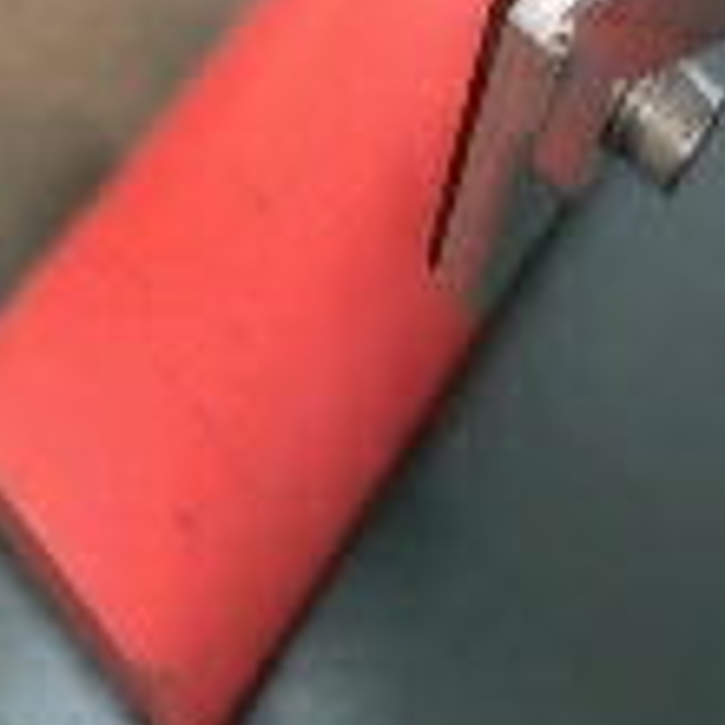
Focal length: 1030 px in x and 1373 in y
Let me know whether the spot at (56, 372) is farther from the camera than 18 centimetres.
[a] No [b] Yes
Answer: [a] No
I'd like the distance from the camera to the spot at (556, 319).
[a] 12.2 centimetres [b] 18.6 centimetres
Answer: [b] 18.6 centimetres
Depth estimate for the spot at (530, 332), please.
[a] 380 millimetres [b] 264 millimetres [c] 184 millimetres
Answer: [c] 184 millimetres
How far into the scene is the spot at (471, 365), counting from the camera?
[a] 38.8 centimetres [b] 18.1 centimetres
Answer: [b] 18.1 centimetres
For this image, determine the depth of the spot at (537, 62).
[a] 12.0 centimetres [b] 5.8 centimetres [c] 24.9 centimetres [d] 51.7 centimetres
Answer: [a] 12.0 centimetres
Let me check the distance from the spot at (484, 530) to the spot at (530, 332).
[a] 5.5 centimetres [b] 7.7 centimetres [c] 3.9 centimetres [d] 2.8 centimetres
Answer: [d] 2.8 centimetres
